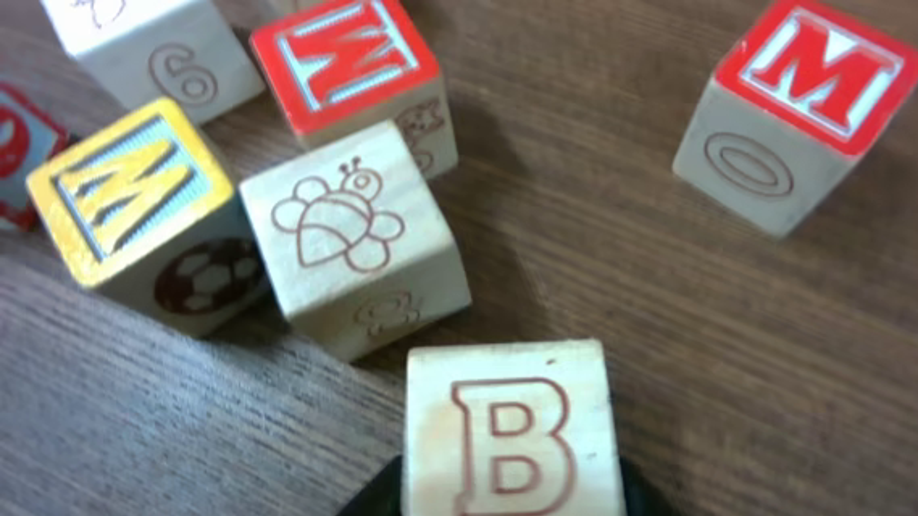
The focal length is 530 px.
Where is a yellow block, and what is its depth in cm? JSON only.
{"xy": [139, 203], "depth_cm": 9.0}
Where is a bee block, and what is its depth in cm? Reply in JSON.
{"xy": [357, 234], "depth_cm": 8.8}
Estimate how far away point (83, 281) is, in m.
0.086
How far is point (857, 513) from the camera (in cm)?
9.7
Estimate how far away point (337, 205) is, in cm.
9.0
